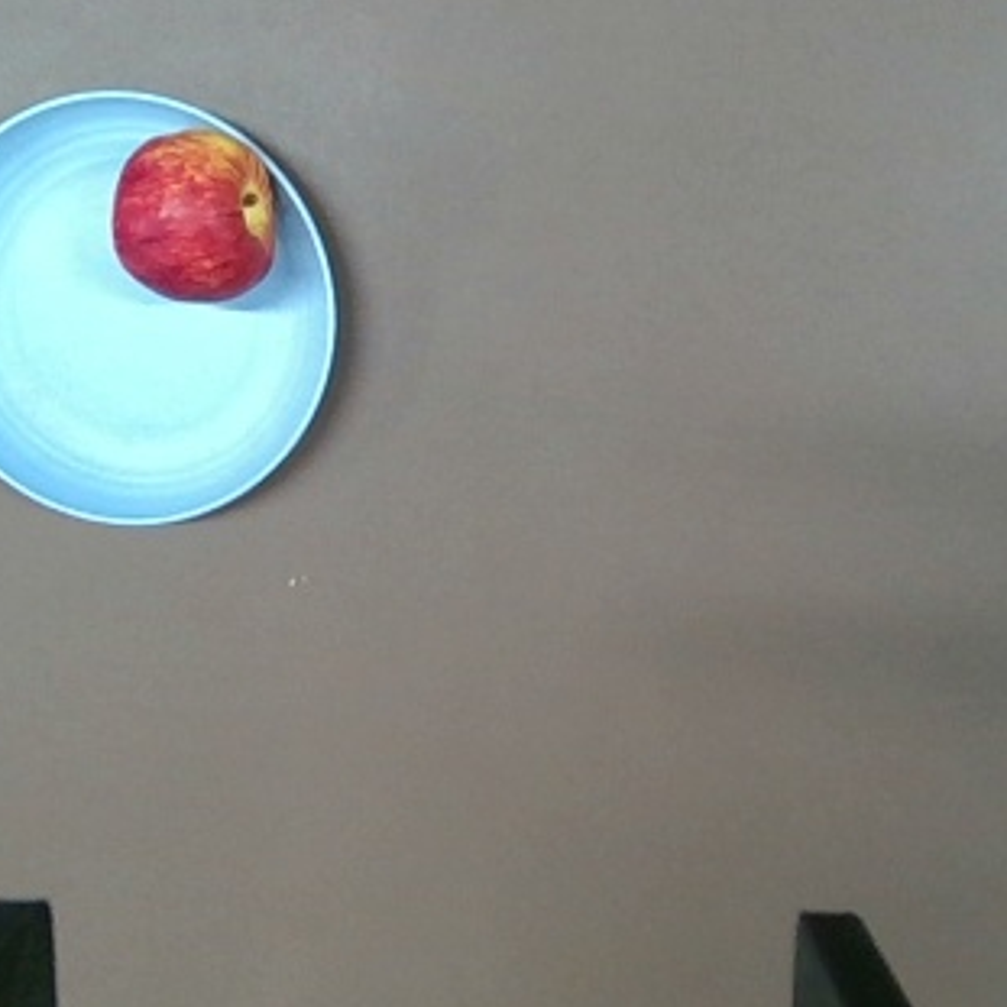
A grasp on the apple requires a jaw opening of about 2.6 inches.
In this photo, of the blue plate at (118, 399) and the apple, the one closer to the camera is the apple.
